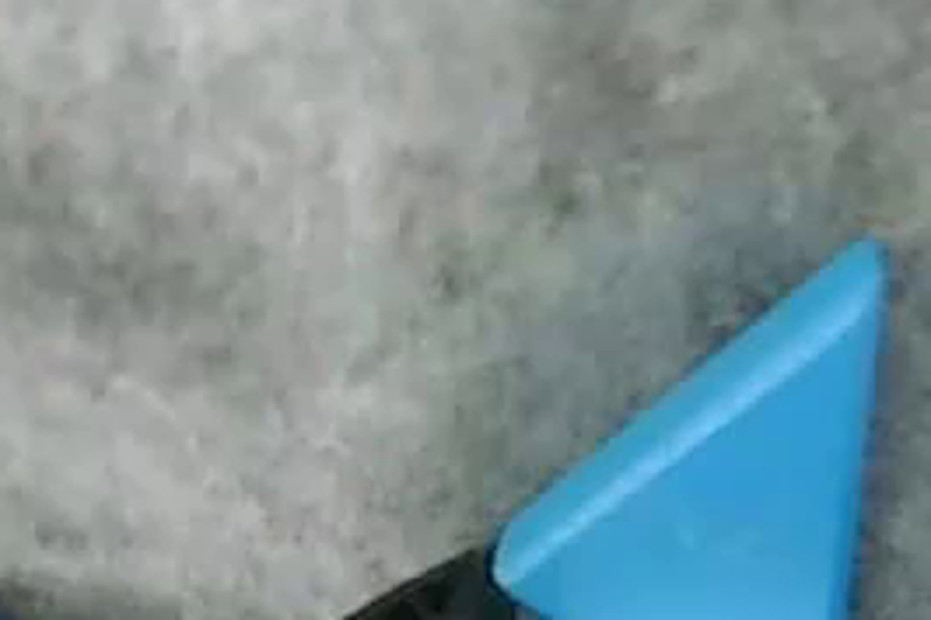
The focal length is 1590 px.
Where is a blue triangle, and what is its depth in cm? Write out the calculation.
Pixel: (684, 555)
Edges: (528, 509), (855, 548)
Span in pixels = √((855 - 528)² + (548 - 509)²) = 329 px
Actual span ≈ 2.2 cm
Depth = focal length × actual span / span in pixels = 1590 × 2.2 / 329 = 10.6 cm
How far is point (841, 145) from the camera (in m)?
0.10
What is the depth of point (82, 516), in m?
0.12
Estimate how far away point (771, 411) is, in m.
0.10
